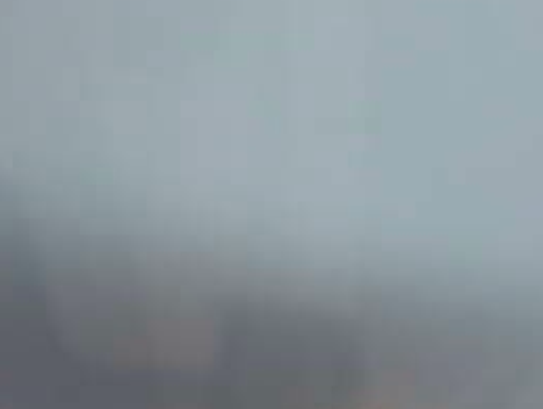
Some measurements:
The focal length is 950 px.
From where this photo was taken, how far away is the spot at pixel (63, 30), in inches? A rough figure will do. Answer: Somewhere near 3 in.
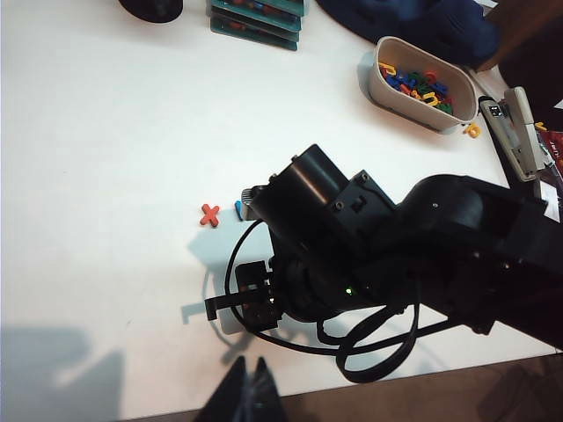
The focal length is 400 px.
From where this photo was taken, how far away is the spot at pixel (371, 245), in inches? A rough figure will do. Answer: Somewhere near 9 in.
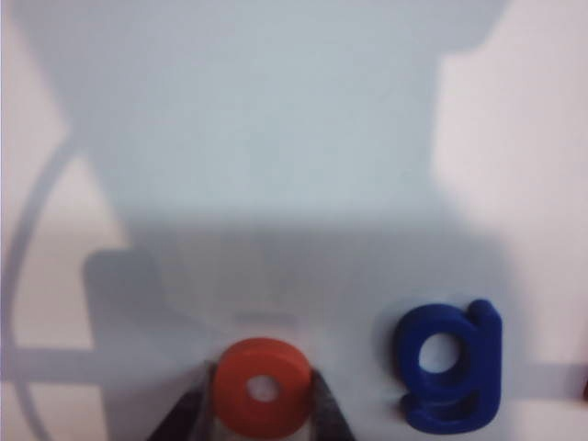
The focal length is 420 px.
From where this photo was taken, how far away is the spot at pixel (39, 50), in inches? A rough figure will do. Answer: Somewhere near 3 in.
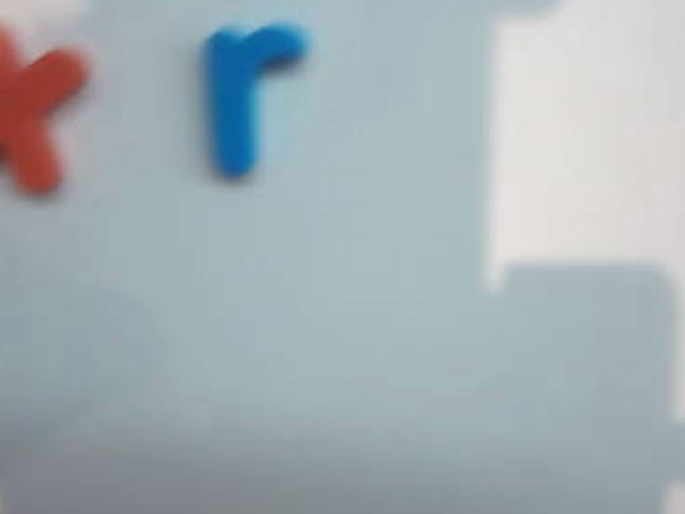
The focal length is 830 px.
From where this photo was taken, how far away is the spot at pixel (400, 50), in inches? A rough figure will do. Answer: Somewhere near 5 in.
